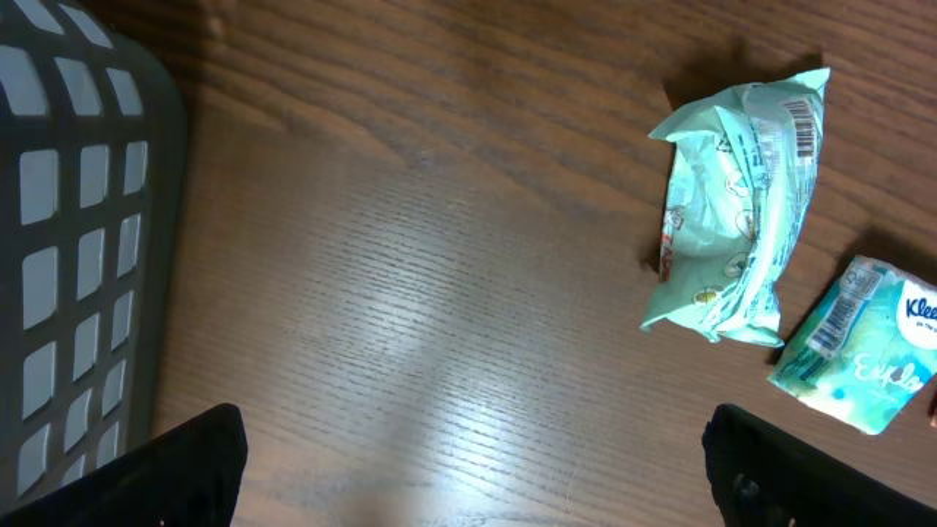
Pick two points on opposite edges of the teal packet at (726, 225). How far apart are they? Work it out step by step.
Physical span ≈ 11.3 cm
Endpoints: (714, 341), (742, 85)
Apparent span = √((742 - 714)² + (341 - 85)²) = 258 px
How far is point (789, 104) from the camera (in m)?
0.19
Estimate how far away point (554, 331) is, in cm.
25.5
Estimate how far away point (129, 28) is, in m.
0.22
